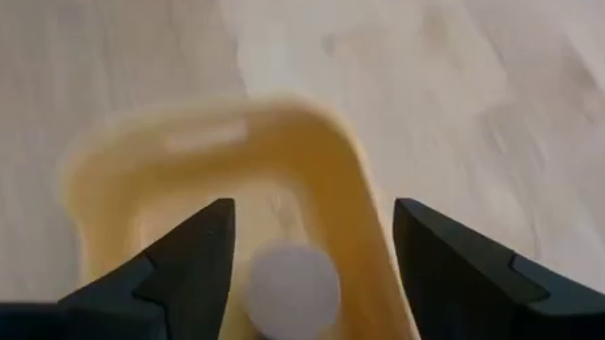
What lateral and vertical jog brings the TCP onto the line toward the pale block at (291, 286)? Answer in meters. 0.005 m left, 0.032 m down
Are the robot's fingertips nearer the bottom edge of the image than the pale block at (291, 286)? no
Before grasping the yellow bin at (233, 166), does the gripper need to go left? yes
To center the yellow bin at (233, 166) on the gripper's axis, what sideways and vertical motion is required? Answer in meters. 0.029 m left, 0.022 m down
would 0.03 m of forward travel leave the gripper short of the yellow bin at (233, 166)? yes
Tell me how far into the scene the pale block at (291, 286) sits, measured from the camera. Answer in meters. 0.130 m
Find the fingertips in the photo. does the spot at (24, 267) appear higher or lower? lower
